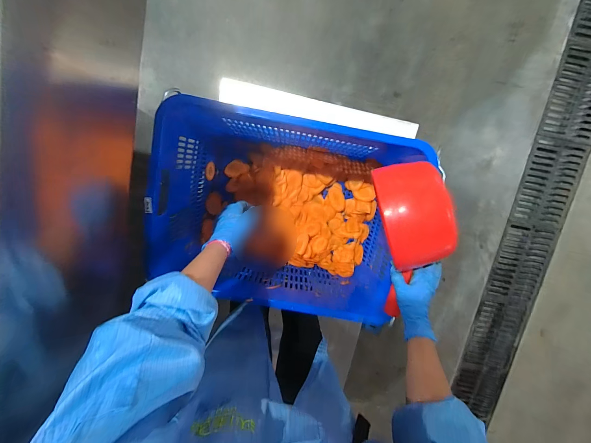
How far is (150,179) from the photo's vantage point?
601 mm

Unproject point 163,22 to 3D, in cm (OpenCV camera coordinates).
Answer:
(-84.4, -127.6, 179.0)

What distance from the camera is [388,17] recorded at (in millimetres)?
1809

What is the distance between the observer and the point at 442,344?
2169 mm

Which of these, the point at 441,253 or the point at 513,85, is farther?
the point at 513,85

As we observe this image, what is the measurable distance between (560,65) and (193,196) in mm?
2445

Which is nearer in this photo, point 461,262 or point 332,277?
point 332,277

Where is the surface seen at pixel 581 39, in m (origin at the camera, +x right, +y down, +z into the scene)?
(1.850, -1.179, 1.810)

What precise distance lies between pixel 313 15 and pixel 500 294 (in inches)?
94.81

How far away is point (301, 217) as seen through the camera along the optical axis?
881 millimetres

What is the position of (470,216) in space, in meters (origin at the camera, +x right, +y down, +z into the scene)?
(1.226, -0.038, 1.962)

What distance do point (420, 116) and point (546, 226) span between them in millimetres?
1232

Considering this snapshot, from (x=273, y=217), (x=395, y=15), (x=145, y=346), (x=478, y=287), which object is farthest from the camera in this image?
(x=478, y=287)

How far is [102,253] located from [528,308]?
2757 mm

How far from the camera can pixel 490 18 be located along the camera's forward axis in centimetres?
160.4

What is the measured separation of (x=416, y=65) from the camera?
1818mm

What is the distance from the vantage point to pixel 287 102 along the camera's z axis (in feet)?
3.960

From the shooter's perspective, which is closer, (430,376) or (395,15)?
(430,376)

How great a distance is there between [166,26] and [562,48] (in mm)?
2565

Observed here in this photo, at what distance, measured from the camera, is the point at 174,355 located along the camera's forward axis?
0.308 metres

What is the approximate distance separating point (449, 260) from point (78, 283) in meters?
2.236

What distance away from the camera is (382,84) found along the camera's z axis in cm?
180.5

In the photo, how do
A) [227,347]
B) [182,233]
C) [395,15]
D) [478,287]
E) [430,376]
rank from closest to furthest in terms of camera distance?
1. [430,376]
2. [227,347]
3. [182,233]
4. [395,15]
5. [478,287]
